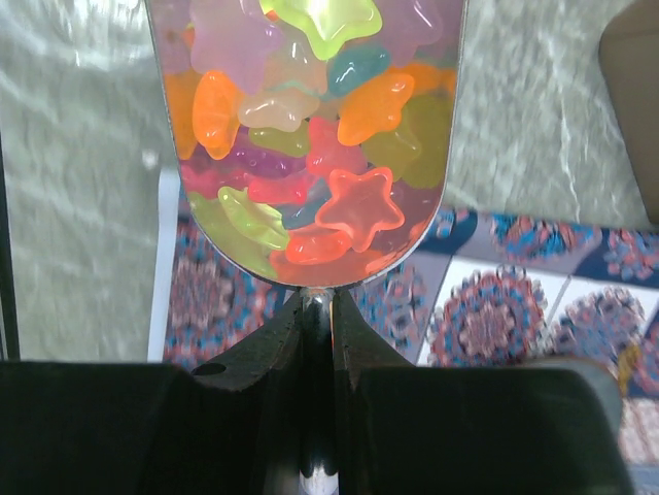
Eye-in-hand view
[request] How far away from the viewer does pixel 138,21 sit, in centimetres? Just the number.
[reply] 20.7
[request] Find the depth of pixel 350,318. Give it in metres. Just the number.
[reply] 0.108
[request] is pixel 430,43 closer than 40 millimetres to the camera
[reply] no
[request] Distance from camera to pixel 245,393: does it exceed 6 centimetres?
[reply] no
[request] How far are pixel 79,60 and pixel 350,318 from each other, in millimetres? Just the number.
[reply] 204
